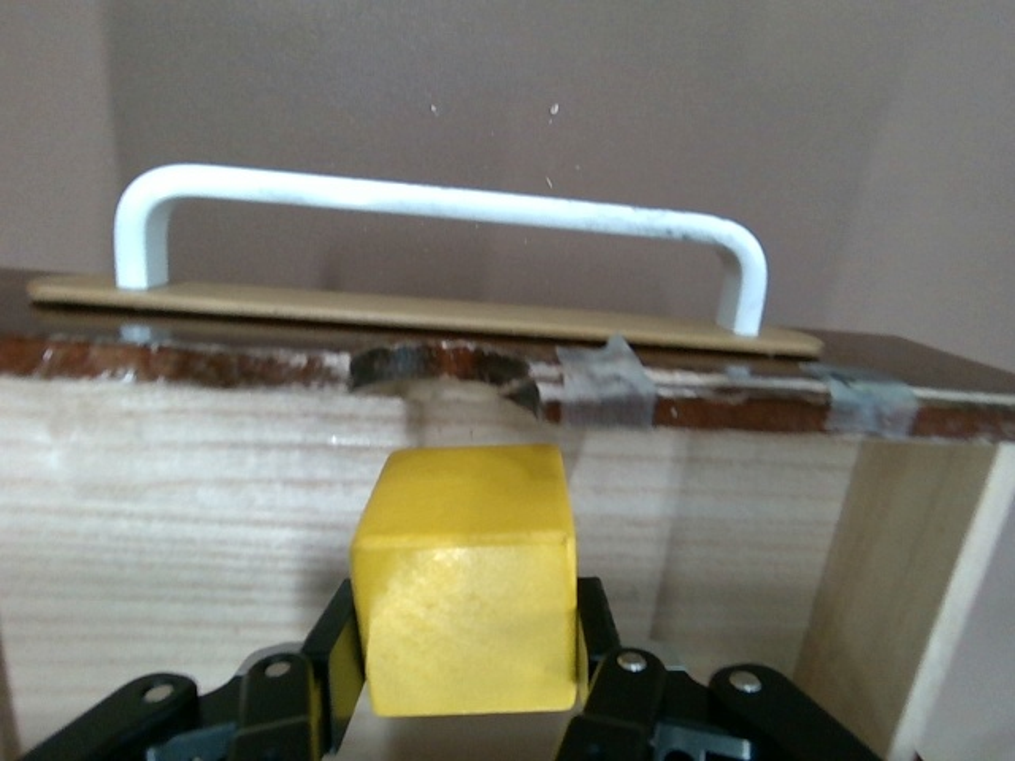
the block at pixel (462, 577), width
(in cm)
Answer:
About 4.8cm
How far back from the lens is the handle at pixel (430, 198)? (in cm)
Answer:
About 14.5cm
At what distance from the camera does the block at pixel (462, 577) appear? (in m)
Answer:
About 0.129m
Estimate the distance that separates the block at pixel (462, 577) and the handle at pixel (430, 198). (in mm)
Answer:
About 87mm
